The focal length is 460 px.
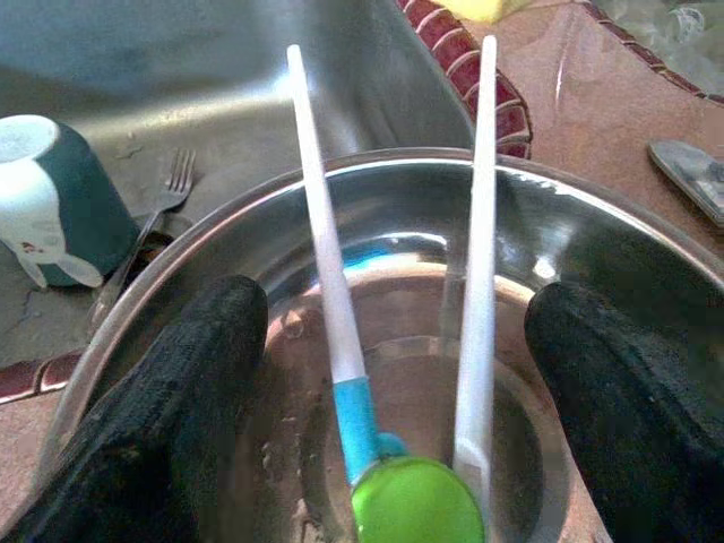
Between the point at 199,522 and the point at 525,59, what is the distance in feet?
0.67

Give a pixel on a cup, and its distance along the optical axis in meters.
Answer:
(51, 204), 0.269 meters

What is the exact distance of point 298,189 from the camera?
0.13 meters

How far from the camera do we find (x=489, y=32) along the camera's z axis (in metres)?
0.21

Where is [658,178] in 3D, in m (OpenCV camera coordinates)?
(0.103, -0.032, 0.156)

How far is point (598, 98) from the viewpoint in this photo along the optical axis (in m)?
0.18

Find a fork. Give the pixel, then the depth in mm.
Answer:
(172,197), 373 mm

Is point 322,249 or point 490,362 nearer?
point 490,362

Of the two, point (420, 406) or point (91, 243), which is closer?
point (420, 406)

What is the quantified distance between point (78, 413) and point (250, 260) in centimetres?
6.0

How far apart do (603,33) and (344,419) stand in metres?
0.21

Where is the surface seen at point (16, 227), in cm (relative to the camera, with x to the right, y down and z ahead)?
(-20.5, -2.5, 26.7)

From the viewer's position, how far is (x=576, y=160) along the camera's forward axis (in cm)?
16.2

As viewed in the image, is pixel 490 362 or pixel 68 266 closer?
pixel 490 362

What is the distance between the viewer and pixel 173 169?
1.266ft

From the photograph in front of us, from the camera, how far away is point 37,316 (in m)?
0.32

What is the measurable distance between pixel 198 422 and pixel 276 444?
5.1 cm

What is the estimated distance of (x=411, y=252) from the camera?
0.14 meters

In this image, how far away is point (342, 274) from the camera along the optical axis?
11.0cm
